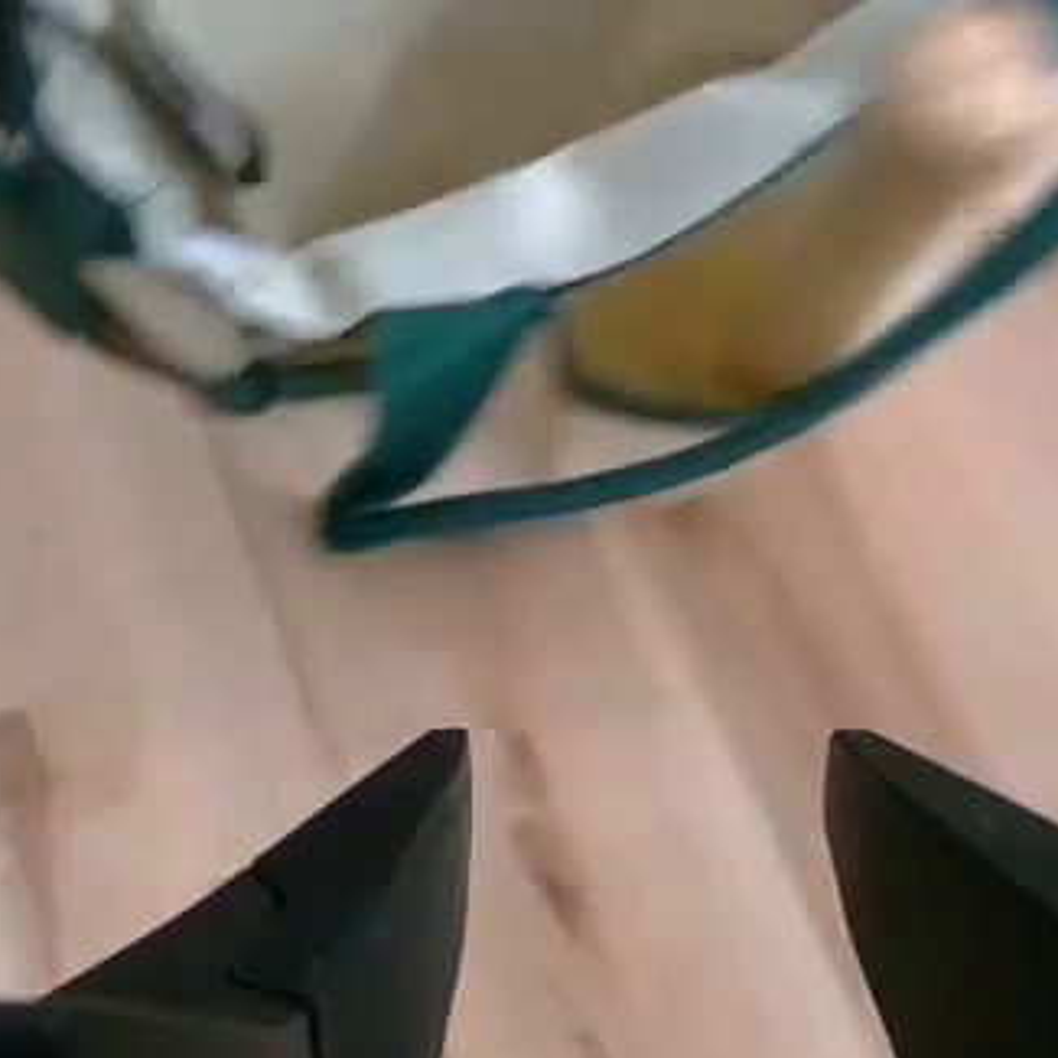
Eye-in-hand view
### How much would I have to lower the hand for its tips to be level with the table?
15 cm

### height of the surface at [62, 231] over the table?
14 cm

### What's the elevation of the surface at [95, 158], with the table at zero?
14 cm

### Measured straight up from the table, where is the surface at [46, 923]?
0 cm

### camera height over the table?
26 cm

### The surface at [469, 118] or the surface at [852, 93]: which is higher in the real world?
the surface at [852, 93]

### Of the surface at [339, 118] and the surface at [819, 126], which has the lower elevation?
the surface at [339, 118]

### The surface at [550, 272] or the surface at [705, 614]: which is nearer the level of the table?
the surface at [705, 614]

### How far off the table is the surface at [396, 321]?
13 cm

